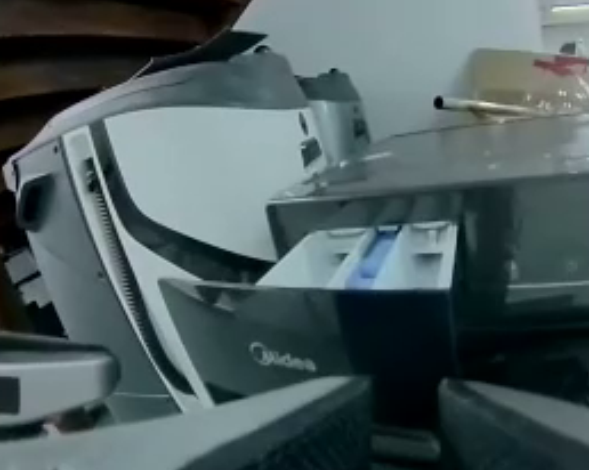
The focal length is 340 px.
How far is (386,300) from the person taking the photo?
150mm

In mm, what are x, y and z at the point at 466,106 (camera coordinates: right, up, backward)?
(451, 356, -814)

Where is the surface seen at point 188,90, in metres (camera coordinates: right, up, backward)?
(-0.182, 0.232, -0.557)

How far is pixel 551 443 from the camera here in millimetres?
53

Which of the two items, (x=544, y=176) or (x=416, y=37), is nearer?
(x=544, y=176)

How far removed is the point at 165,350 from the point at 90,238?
0.833 ft

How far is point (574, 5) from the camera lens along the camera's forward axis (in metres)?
2.953

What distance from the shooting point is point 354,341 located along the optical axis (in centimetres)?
15.9

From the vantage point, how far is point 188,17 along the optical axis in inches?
61.47

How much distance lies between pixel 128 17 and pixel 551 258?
168.7 cm

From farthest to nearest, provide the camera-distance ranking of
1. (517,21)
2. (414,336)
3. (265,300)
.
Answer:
(517,21)
(265,300)
(414,336)

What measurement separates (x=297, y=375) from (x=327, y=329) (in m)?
0.043

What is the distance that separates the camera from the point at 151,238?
617mm

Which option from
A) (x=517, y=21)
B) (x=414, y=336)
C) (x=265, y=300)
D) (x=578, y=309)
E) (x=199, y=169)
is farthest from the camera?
(x=517, y=21)

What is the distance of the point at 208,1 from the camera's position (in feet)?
4.810

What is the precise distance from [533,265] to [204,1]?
1.762m

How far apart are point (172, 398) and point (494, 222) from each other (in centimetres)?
75.0

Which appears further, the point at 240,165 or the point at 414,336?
the point at 240,165

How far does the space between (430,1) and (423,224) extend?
5.091 feet

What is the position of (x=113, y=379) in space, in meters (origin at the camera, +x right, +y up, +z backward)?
(-0.123, -0.094, -0.223)

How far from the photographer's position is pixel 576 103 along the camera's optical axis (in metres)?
0.708

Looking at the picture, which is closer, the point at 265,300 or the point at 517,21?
the point at 265,300

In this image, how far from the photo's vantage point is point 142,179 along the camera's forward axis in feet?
1.927
